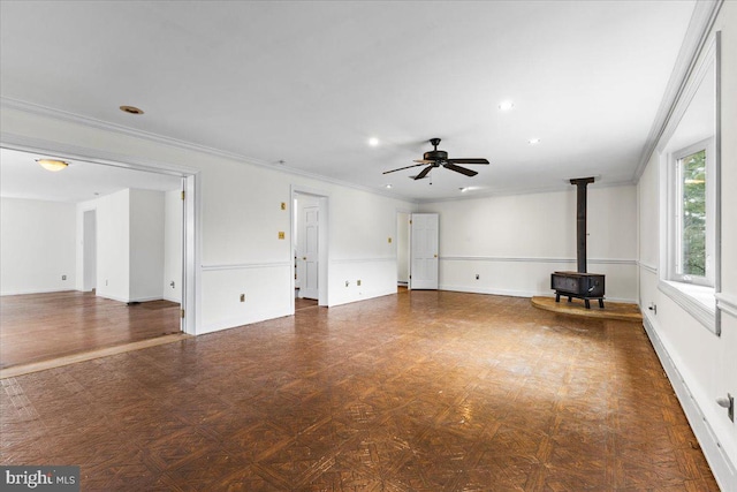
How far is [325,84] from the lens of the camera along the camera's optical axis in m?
2.75

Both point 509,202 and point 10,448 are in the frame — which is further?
point 509,202

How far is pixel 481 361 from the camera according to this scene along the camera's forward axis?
11.3ft

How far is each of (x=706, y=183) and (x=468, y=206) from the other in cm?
574

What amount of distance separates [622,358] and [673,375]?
2.36 feet

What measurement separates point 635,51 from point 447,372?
288 cm

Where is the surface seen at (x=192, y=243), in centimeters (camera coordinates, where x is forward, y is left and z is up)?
(452, 238, 3)

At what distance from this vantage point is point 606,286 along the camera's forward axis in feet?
23.1

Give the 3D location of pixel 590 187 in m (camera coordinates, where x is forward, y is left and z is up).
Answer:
(7.17, -4.77, 1.26)

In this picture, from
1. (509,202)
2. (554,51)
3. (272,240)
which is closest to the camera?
(554,51)

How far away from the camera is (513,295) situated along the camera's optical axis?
26.5 ft

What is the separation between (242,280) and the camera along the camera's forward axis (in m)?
5.07

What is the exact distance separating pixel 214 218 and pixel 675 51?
5.00 metres

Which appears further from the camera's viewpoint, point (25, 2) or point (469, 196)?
point (469, 196)

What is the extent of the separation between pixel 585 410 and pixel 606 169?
16.3 feet

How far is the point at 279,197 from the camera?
561cm

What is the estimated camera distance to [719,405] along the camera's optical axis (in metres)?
1.78

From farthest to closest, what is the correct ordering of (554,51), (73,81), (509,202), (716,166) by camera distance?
(509,202) > (73,81) > (554,51) > (716,166)

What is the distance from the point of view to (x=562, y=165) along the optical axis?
553 cm

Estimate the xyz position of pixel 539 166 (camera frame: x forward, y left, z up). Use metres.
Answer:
(5.57, -2.86, 1.33)

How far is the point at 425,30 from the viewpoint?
2051 millimetres

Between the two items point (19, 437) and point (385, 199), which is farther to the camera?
point (385, 199)

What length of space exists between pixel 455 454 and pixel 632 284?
687cm
